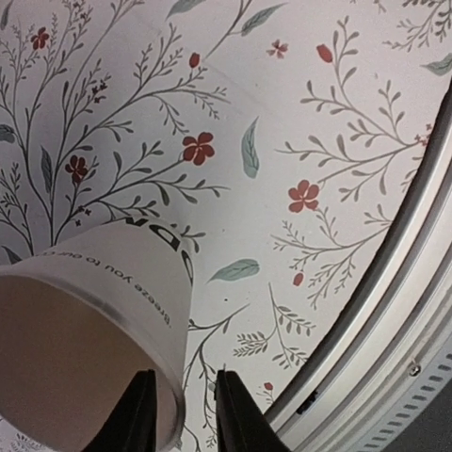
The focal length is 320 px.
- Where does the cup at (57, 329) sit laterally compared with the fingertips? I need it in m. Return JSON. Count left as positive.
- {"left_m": 0.060}
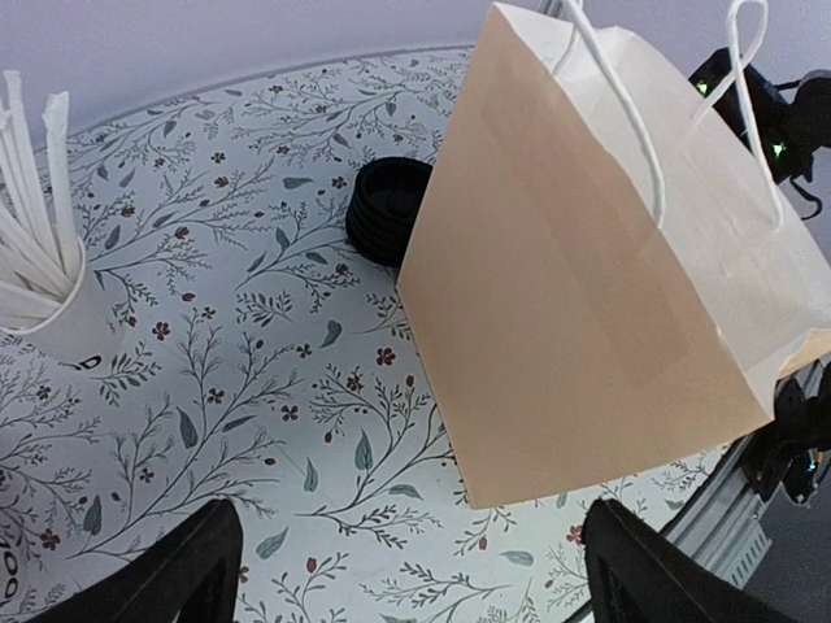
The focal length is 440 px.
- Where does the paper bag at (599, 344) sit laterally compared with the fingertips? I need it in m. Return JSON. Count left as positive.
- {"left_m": -0.070}
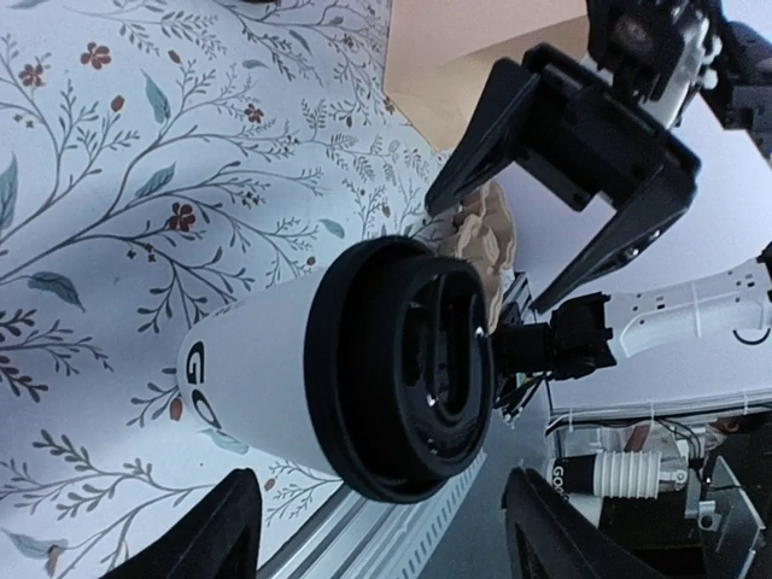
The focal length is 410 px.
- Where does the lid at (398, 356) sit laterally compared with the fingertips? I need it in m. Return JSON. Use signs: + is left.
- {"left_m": -0.003}
